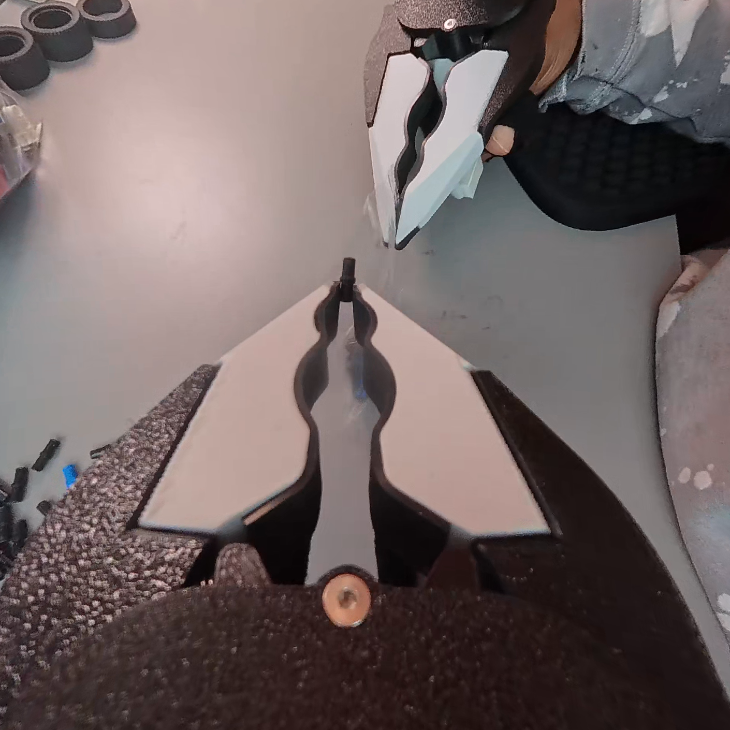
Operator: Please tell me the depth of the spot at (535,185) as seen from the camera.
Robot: 30.0 cm
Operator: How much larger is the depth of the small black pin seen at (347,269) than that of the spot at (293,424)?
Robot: 7.5 cm
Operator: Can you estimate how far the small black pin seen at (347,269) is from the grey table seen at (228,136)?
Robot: 22.0 cm
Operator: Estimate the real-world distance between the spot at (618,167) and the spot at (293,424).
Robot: 33.6 cm
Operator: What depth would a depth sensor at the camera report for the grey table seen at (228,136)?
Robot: 29.8 cm
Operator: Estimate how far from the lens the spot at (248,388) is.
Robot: 9.0 cm
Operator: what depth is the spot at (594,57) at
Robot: 25.9 cm
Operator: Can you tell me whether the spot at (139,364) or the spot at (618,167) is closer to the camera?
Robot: the spot at (139,364)
